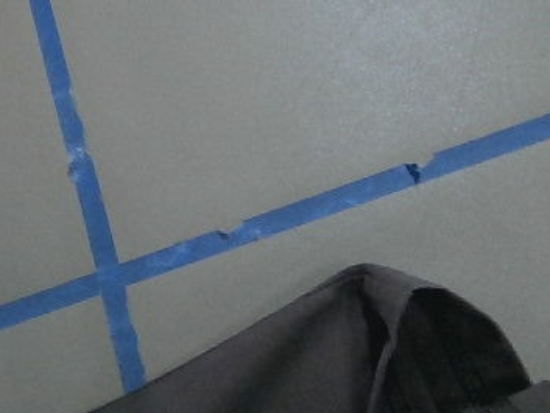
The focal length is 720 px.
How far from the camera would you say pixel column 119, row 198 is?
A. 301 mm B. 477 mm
A. 301 mm
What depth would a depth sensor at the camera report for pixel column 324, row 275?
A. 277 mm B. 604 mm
A. 277 mm
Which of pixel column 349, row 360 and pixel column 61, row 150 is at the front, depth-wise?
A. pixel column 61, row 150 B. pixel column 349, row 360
B. pixel column 349, row 360
